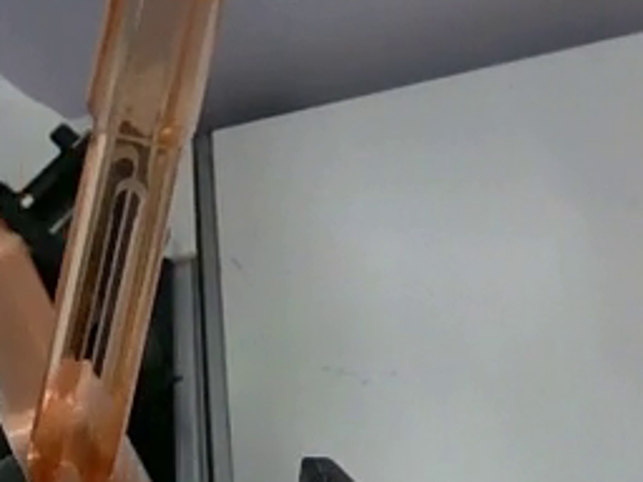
Compute the depth of point [455, 297] in camera coordinates. Give it in millimeters. Format: JSON
Answer: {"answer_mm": 565}
Which is further off, point [639, 169] or point [33, 430]? Format: JSON
Answer: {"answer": "point [639, 169]"}
please estimate depth for point [212, 184]
Give it in millimeters. Format: JSON
Answer: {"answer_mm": 691}
What's the distance from my viewpoint to point [332, 387], in millimeters? Format: JSON
Answer: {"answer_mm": 527}
